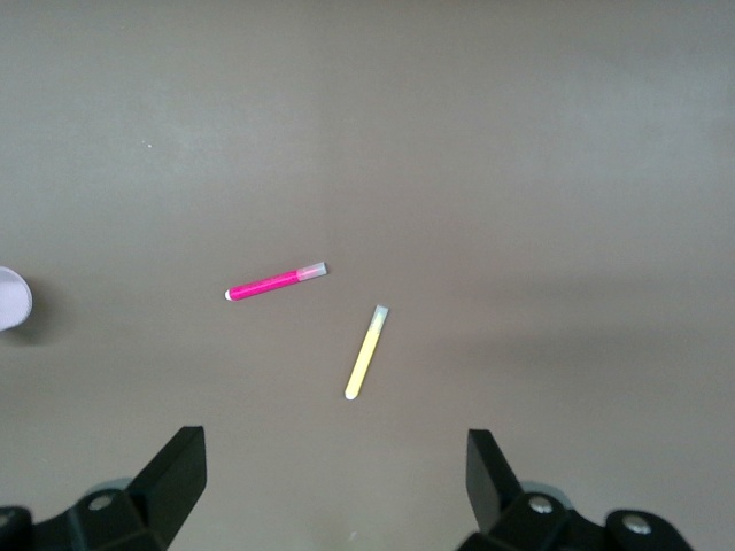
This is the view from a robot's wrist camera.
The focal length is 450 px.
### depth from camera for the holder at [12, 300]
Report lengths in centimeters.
Approximately 55.1cm.

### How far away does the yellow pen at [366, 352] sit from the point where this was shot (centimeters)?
Maybe 58.4cm.

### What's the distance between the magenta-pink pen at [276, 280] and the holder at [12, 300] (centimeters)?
About 32.9cm.

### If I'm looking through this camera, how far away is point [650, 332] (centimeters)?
It's 57.9cm away.

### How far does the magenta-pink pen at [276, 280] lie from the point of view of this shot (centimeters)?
57.0cm from the camera.

